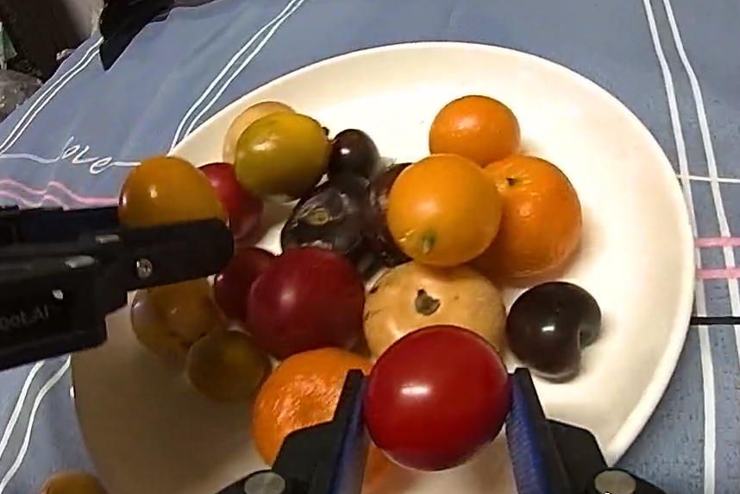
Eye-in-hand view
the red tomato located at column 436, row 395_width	0.033 meters
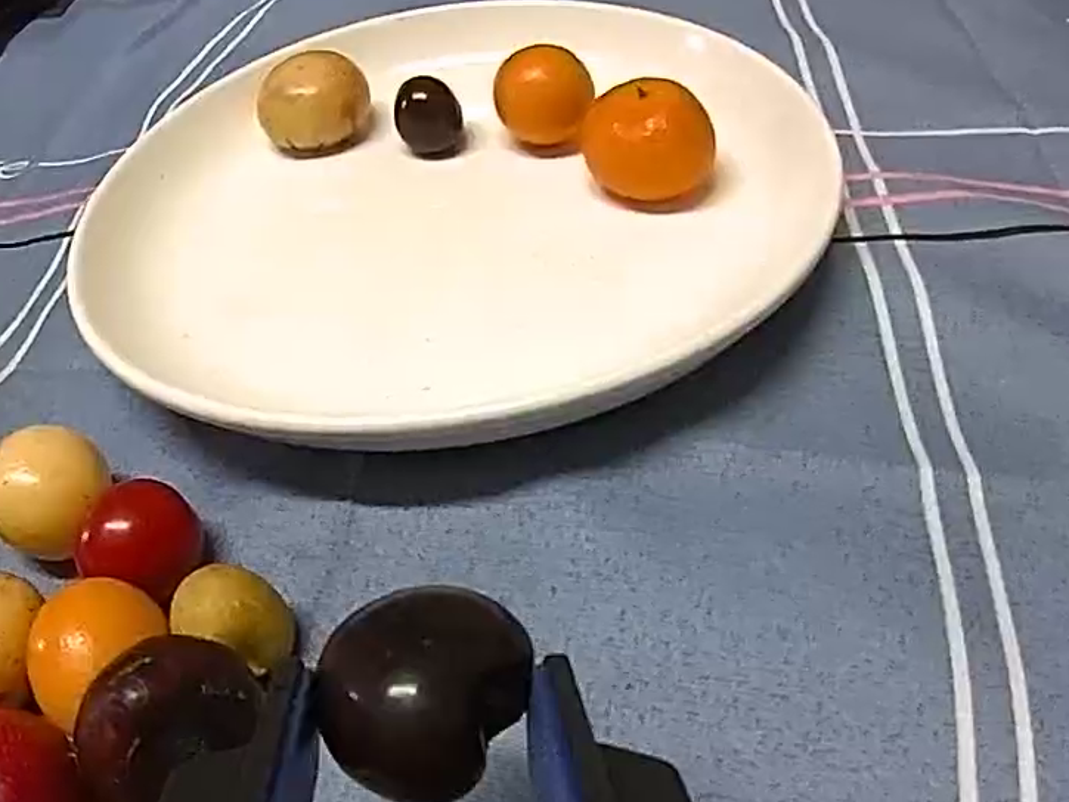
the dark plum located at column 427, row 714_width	0.026 meters
